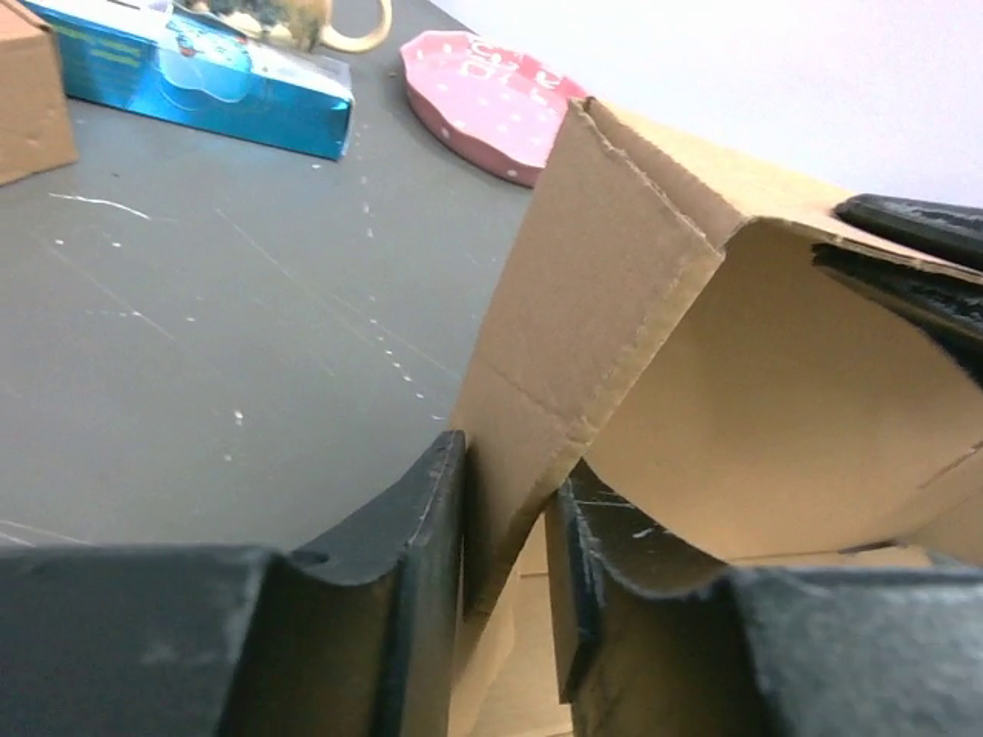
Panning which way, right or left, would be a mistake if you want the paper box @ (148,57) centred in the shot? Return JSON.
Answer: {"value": "right"}
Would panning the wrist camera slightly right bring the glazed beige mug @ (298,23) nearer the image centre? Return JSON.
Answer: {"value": "no"}
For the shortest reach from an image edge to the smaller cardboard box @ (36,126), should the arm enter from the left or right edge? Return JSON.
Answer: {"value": "left"}
